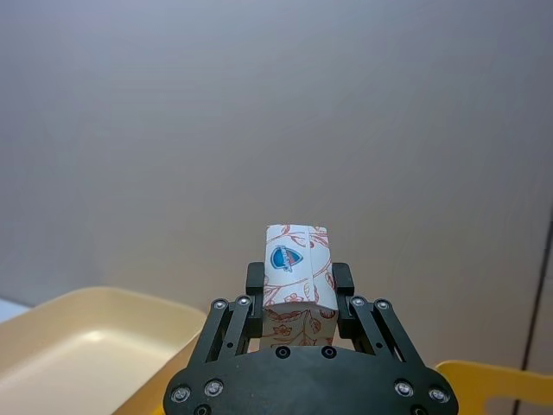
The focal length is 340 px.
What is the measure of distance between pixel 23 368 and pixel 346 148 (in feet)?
1.706

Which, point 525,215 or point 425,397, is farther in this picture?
point 525,215

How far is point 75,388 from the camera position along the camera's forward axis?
0.437 metres

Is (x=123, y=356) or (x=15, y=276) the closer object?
(x=123, y=356)

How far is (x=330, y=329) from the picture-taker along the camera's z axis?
0.155 m

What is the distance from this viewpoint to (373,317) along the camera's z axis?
0.147 metres

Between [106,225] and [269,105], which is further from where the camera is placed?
[106,225]

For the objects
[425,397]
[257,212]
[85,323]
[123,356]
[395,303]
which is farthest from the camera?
[85,323]

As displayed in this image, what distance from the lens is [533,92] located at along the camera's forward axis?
32.7cm

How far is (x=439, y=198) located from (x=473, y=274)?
92mm

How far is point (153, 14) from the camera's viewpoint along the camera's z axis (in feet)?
1.470

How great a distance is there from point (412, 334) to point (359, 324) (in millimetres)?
308

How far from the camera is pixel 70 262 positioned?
592mm

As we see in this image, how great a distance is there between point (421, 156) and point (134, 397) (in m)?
0.385

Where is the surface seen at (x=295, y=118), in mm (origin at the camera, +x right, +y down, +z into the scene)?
(22, -107, 409)

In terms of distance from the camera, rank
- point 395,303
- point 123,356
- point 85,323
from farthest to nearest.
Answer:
point 85,323, point 123,356, point 395,303

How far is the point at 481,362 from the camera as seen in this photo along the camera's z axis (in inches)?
15.10

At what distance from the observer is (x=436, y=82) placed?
0.354m

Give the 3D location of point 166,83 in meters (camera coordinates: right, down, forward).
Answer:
(-0.152, -0.169, 0.460)

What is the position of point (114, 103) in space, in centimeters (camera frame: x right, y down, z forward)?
(-24.1, -15.3, 49.6)

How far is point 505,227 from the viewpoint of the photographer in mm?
353

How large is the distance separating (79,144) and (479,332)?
61.3 centimetres

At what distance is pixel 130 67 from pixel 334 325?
1.545ft
